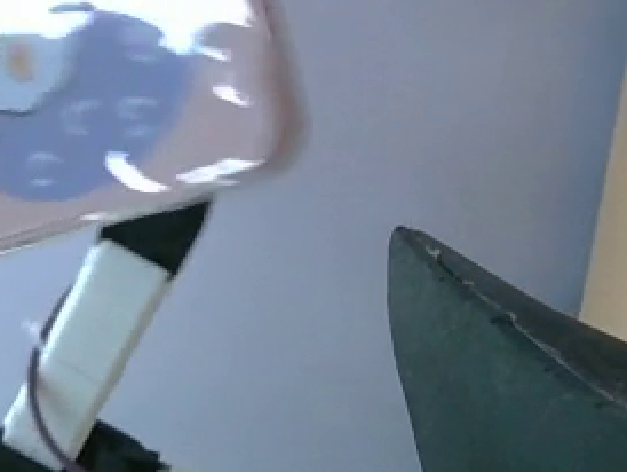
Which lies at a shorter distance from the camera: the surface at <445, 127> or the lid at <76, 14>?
the lid at <76, 14>
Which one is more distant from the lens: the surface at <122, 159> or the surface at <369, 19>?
the surface at <369, 19>
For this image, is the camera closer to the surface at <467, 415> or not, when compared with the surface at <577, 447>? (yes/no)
no
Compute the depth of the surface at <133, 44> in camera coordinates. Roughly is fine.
13 in
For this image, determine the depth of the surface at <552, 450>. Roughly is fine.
4 in
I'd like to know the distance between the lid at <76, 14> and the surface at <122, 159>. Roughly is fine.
2 in
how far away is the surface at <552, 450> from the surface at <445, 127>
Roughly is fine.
31 in
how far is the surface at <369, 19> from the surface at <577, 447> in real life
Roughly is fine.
30 in
